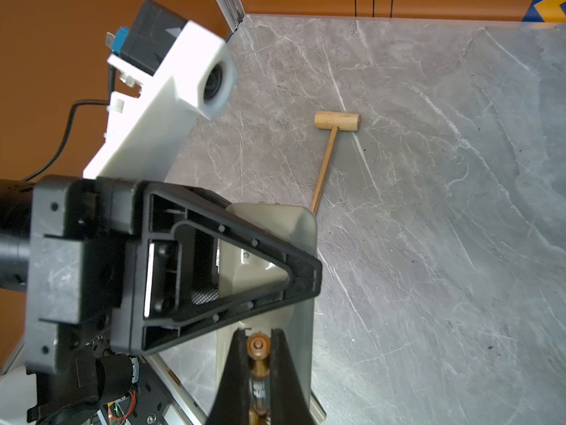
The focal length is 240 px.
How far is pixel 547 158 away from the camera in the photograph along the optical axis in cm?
32.2

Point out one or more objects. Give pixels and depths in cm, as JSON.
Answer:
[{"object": "wooden mallet", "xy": [336, 121], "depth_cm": 40.4}, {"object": "battery", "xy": [257, 349], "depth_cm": 8.1}, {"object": "remote control", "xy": [301, 227], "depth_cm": 11.4}]

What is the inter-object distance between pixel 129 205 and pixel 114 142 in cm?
3.4

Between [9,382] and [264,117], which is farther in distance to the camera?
[264,117]

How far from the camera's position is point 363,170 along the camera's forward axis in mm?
388

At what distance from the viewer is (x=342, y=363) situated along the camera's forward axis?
0.32 metres

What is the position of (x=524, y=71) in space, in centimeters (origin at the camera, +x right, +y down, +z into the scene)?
(34.2, -18.8, 36.2)

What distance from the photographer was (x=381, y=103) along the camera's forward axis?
41.4 centimetres

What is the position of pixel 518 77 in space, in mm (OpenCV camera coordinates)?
(333, -181, 362)

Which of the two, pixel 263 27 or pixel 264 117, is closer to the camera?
pixel 264 117

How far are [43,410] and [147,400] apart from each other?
0.474ft

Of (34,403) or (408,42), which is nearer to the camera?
(34,403)

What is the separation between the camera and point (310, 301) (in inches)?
4.64

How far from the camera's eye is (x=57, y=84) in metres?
0.41

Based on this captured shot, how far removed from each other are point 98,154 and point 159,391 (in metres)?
0.41

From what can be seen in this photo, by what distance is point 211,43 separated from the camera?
105 mm

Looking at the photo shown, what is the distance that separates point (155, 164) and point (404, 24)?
53.1 cm

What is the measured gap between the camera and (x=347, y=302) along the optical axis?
1.108ft
